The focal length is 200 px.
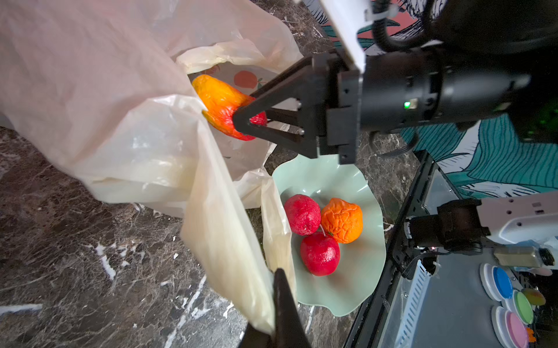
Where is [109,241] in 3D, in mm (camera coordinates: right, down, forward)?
(-186, 77, 221)

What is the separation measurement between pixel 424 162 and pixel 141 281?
73.6cm

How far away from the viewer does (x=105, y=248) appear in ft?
0.715

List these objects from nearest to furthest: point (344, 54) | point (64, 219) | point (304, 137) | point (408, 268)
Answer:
point (344, 54) → point (304, 137) → point (64, 219) → point (408, 268)

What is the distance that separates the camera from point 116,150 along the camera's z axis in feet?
0.259

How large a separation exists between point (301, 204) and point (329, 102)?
0.177 m

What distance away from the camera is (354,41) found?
0.111m

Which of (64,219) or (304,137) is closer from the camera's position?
(304,137)

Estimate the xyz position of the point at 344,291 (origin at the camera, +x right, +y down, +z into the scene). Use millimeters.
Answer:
(103, 167, 285)

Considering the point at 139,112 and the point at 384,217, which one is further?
the point at 384,217

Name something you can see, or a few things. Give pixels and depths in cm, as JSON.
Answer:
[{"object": "green LED", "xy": [407, 104], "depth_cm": 13.2}]

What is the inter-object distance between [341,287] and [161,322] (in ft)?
0.775

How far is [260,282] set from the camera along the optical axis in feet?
0.228

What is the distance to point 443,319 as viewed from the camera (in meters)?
0.422

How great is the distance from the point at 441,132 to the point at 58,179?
837 millimetres

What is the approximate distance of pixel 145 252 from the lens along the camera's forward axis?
232 millimetres

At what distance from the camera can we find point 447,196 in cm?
60.4

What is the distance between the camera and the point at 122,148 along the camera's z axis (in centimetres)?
8.0
